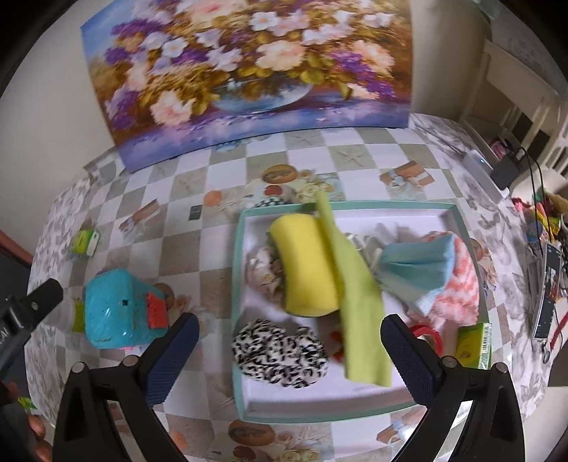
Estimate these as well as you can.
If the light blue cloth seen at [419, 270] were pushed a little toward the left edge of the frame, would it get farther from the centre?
no
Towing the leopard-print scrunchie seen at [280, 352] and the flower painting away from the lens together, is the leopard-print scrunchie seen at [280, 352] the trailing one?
yes
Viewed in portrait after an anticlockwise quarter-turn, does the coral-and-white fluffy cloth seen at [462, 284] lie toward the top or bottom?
top
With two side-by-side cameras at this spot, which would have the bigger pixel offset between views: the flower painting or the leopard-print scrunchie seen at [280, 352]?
the leopard-print scrunchie
